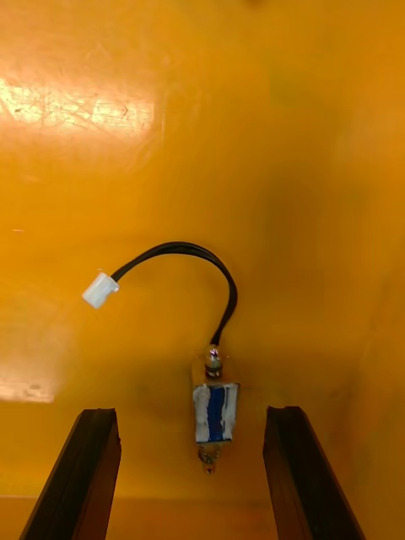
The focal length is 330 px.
[request] How long is the white connector seen at x=99, y=291 from one end to the other?
[reply] close to 11mm
